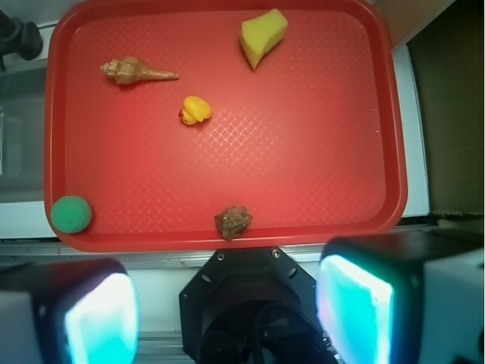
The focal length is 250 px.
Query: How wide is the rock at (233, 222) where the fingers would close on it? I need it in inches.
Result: 1.4 inches
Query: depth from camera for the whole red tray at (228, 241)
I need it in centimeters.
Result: Maybe 26.3 centimeters.
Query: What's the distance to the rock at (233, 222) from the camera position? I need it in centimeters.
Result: I'd say 25.1 centimeters.
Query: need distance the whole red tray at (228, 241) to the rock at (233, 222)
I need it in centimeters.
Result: approx 2.5 centimeters
